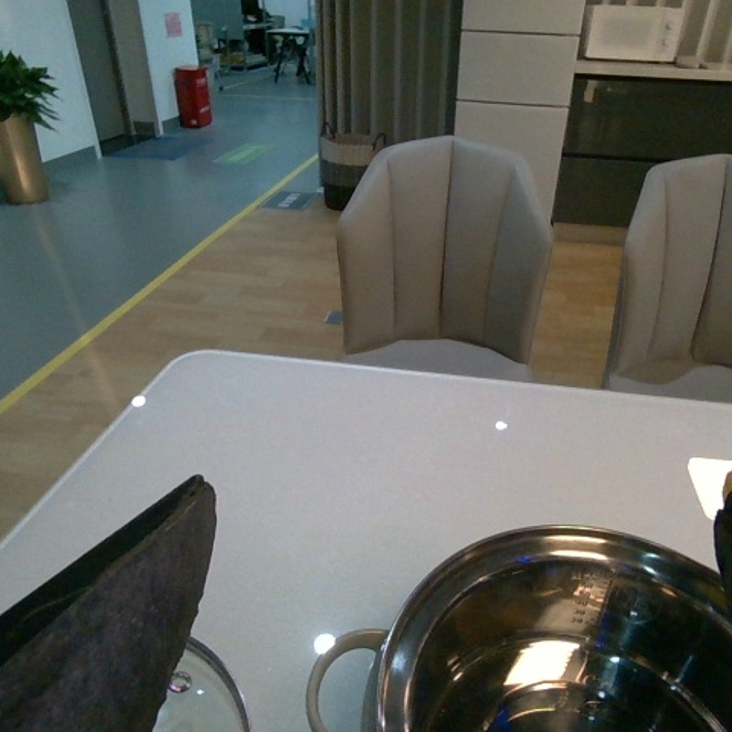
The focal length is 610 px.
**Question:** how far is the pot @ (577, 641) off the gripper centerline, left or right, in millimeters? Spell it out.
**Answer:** One hundred two millimetres to the right

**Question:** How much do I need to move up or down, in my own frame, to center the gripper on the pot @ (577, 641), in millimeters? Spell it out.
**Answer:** Two hundred seventy-seven millimetres down

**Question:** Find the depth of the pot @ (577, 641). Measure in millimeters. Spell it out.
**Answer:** Three hundred ninety-four millimetres

